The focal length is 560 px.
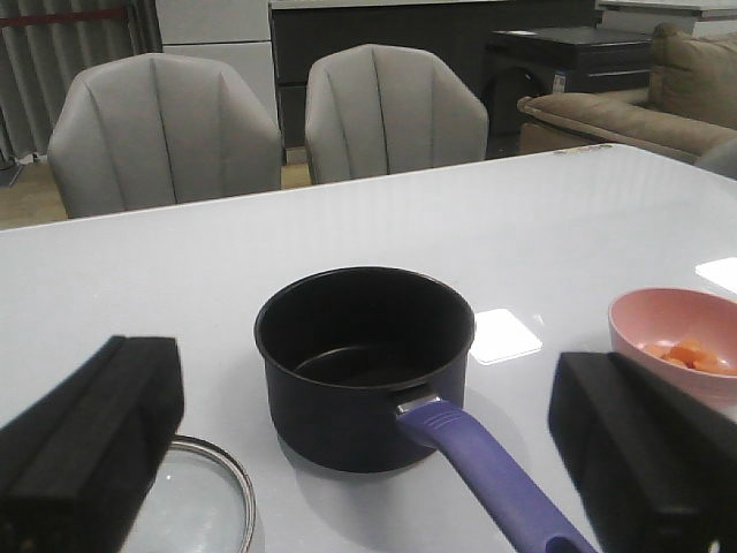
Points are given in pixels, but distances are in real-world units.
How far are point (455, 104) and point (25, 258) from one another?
3.290 feet

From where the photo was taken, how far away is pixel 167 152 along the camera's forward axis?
1308 millimetres

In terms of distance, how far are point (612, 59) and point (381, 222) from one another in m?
1.504

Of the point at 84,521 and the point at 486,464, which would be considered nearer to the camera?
the point at 84,521

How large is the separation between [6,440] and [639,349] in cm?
45.3

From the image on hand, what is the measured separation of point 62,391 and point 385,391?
28.8 centimetres

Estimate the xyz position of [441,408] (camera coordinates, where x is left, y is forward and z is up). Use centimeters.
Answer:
(-4.4, 34.6, -9.6)

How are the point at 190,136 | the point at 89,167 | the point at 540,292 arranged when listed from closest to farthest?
the point at 540,292 → the point at 89,167 → the point at 190,136

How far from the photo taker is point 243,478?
39.9 centimetres

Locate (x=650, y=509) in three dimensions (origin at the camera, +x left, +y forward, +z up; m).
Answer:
(-0.036, 0.073, -0.033)

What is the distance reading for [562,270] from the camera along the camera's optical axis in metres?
0.682

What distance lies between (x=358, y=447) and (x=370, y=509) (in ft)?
0.132

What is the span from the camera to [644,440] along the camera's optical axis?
8.3 centimetres

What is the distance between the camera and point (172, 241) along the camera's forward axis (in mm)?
773

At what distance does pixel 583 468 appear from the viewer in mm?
94

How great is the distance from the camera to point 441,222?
0.815 meters

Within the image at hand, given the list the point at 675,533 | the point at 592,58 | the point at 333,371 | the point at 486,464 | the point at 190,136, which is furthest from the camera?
the point at 592,58

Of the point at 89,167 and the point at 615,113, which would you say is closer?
the point at 89,167

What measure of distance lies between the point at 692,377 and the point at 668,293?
106mm

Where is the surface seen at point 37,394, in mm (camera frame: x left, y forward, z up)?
(288, 495, -125)

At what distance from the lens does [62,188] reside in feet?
3.767

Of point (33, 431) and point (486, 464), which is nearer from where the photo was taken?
point (33, 431)

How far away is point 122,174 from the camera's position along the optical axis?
1.254 meters
